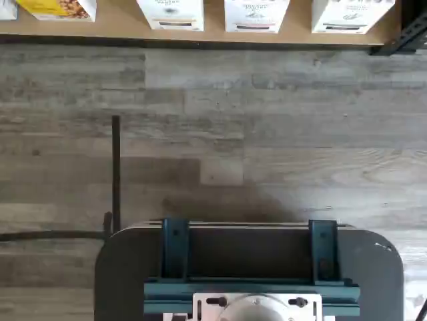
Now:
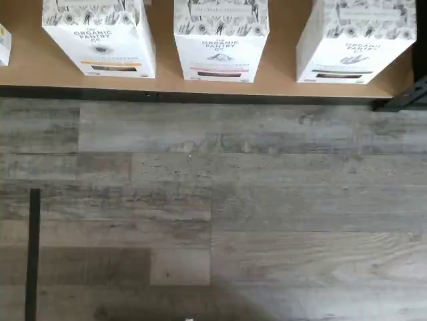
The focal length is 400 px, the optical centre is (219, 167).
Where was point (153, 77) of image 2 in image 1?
[202, 30]
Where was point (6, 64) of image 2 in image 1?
[93, 21]
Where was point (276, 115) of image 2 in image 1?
[294, 59]
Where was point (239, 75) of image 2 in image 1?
[268, 27]
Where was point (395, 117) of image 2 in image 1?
[387, 60]
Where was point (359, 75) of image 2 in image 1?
[358, 28]
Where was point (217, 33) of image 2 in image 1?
out of view
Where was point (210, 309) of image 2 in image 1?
[243, 202]
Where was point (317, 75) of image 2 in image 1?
[326, 28]
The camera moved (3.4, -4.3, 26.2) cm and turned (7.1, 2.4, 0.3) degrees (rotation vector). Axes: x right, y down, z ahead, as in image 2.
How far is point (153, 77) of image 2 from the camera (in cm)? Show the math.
Same point in image 1: (202, 30)
Lens distortion: small
Without the rotation = (202, 30) rotated by (-7.1, -2.4, -0.3) degrees = (185, 83)
Parallax in x = 185 - 153 = 32 px
Pixels from centre = 185 - 219 = -34 px
Depth = (focal length * move right - pixels from centre * move ahead) / parallax = (400 * 3.4 - (-34) * 26.2) / 32 = (1360 - (-890.8)) / 32 = 2250.8 / 32 = 70.3 cm
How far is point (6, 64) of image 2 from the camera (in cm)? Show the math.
Same point in image 1: (93, 21)
Lens distortion: small
Without the rotation = (93, 21) rotated by (-7.1, -2.4, -0.3) degrees = (79, 74)
Parallax in x = 79 - 6 = 73 px
Pixels from centre = 79 - 219 = -140 px
Depth = (focal length * move right - pixels from centre * move ahead) / parallax = (400 * 3.4 - (-140) * 26.2) / 73 = (1360 - (-3668)) / 73 = 5028 / 73 = 68.9 cm
